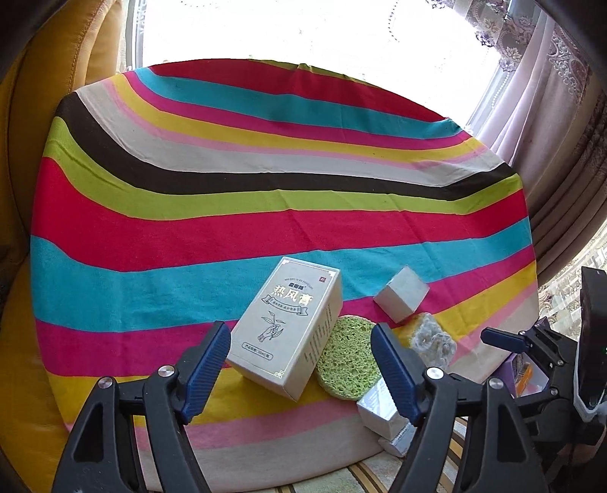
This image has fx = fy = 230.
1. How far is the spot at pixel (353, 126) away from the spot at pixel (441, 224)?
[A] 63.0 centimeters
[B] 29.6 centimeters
B
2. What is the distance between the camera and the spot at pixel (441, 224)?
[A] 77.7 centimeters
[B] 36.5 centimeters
B
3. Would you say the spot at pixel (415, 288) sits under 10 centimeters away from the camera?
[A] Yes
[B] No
B
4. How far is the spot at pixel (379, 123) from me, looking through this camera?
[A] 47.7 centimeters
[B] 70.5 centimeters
A
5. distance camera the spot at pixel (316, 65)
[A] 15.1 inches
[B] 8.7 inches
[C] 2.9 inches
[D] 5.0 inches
A
